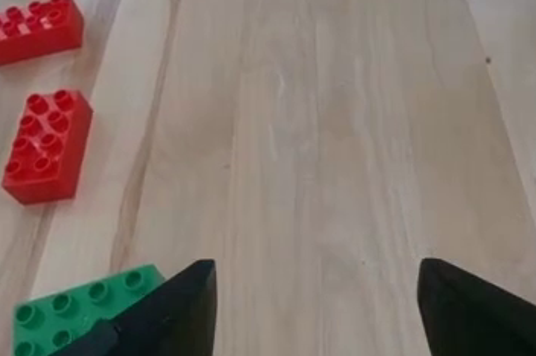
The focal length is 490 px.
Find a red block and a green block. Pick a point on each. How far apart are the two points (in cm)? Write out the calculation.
Red block: at (41, 175), depth ≈ 24.9 cm
Green block: at (55, 318), depth ≈ 20.3 cm
Gap in the image plane ≈ 6.7 cm
Depth gap = 24.9 - 20.3 = 4.6 cm
Total distance = √(gap in the image plane² + depth gap²) = √(6.7² + 4.6²) = 8.1 cm
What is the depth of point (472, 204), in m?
0.22
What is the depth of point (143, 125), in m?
0.28
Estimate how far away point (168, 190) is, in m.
0.25
